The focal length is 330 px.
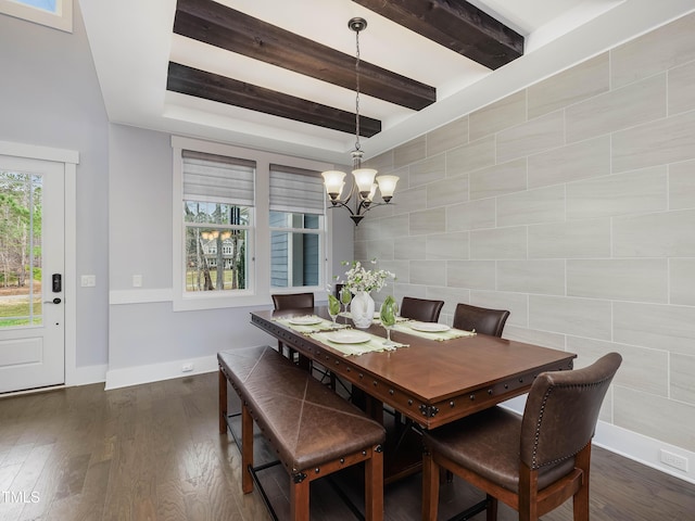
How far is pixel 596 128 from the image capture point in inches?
93.6

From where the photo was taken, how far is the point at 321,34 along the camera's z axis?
235 centimetres

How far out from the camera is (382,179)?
96.0 inches

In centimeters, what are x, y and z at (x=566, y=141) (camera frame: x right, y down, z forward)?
(166, -90, 254)

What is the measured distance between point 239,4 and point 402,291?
3.12 metres

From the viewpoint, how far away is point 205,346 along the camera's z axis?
3.86m

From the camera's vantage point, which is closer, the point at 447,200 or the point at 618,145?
the point at 618,145

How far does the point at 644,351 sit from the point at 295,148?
12.4 ft

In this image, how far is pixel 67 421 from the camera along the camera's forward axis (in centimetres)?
270

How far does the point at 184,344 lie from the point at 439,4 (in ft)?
12.6

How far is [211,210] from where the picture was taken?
399 cm

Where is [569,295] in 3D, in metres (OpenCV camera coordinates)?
(1.67, 0.27, 2.52)

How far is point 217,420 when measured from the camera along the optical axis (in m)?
2.73

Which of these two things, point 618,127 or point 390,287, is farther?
point 390,287

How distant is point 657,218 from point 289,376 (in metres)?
2.52

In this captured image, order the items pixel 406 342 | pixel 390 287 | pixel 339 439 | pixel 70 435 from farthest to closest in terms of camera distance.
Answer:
1. pixel 390 287
2. pixel 70 435
3. pixel 406 342
4. pixel 339 439

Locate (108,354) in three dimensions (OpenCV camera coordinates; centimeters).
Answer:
(-258, 101, 361)

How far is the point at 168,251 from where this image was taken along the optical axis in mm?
3674

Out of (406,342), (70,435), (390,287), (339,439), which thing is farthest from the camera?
(390,287)

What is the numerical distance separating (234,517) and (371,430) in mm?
919

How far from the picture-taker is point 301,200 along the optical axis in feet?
14.8

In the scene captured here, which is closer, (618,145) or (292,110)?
(618,145)

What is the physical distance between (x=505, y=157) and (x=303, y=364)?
2649 millimetres
